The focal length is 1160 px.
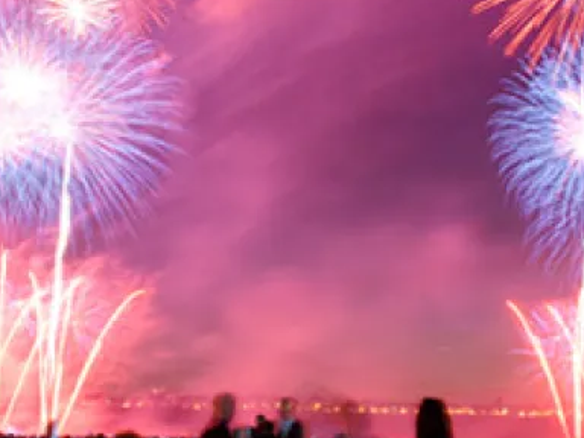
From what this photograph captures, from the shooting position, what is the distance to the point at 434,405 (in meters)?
8.64

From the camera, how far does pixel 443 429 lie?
8.58m

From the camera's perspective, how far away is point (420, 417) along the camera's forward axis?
339 inches

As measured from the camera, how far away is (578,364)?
105ft

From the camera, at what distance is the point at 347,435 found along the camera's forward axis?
74.7ft
